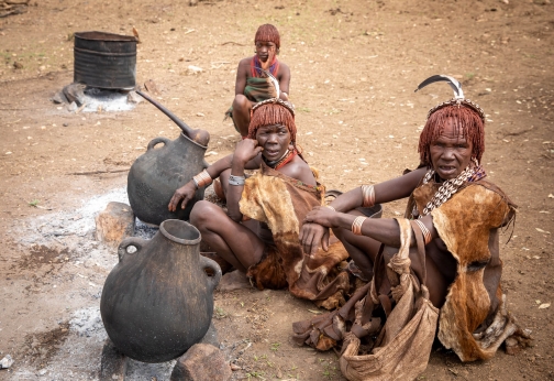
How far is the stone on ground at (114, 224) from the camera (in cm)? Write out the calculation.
Endpoints: (114, 201), (114, 246)
Actual size: about 32.1 cm
Apparent size = 246 - 201 = 45 px
Focal length: about 600 px
Distance = focal length * actual size / apparent size = 600 * 32.1 / 45 = 428.0 cm
